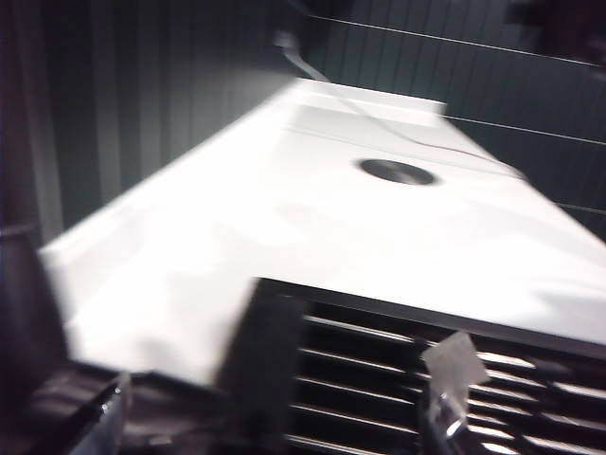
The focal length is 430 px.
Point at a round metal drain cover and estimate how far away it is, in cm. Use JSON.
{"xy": [392, 171], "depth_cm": 85.7}
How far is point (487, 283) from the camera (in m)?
0.466
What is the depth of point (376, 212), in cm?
61.8
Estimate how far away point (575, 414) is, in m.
0.364
